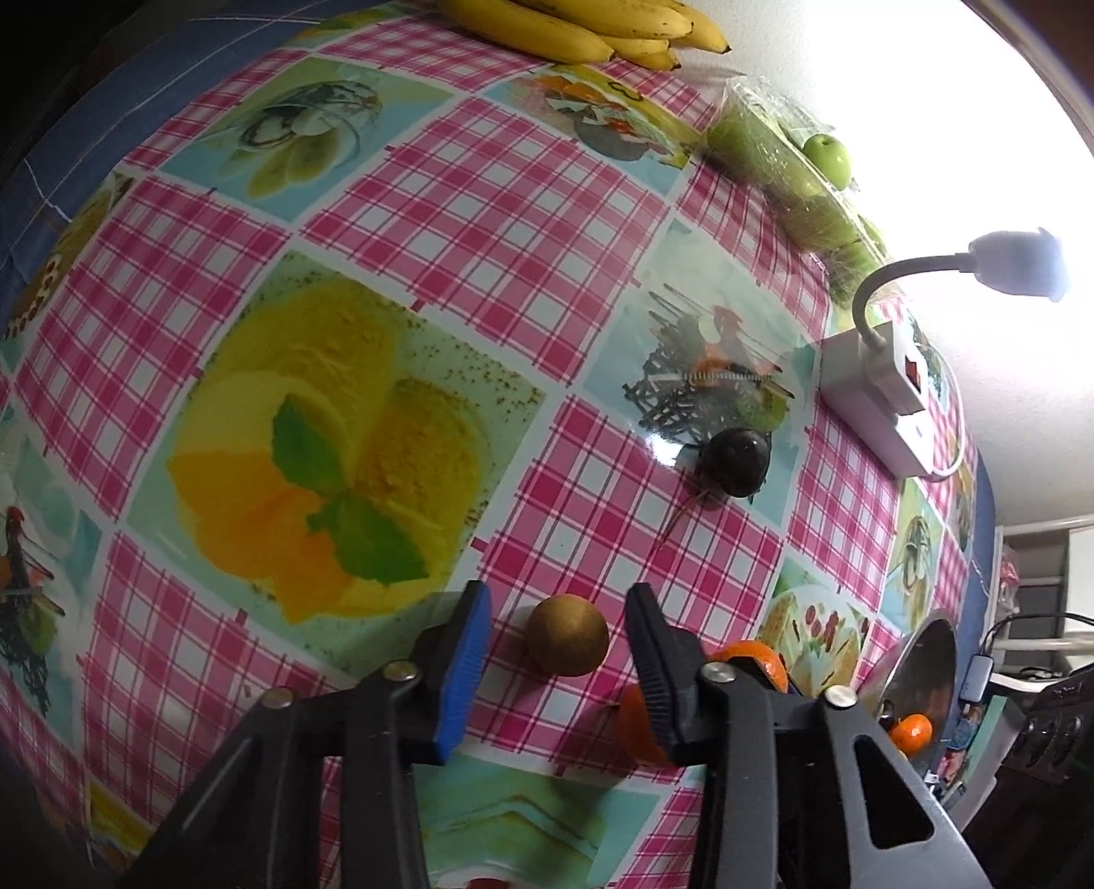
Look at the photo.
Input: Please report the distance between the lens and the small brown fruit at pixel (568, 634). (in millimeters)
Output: 113 millimeters
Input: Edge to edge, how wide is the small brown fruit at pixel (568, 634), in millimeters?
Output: 26 millimeters
